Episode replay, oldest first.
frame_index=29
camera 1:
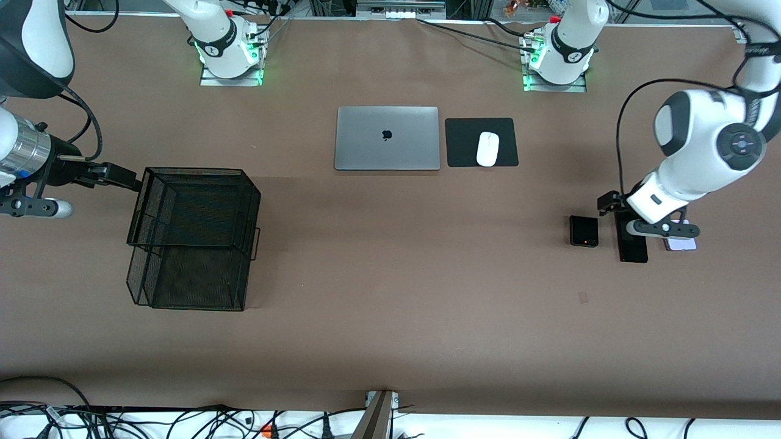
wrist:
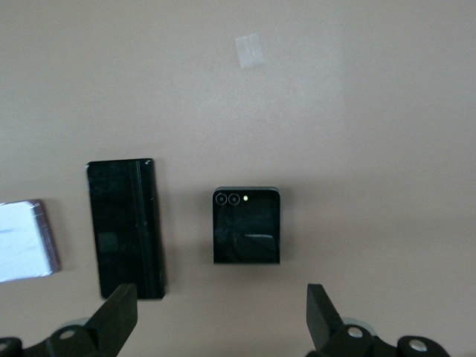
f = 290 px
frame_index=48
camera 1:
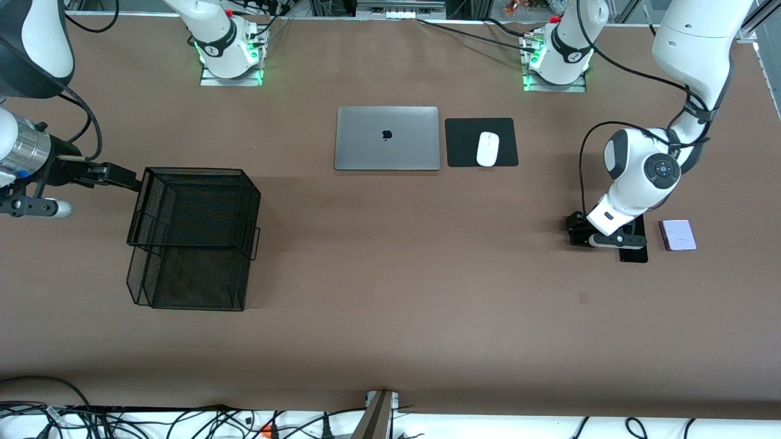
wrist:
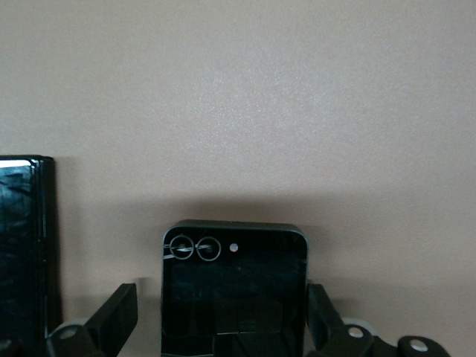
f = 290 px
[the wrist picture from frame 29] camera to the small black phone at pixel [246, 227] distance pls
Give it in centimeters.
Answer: 30.1 centimeters
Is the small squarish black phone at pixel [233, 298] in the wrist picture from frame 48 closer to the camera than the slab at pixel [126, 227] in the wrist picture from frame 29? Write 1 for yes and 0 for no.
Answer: 1
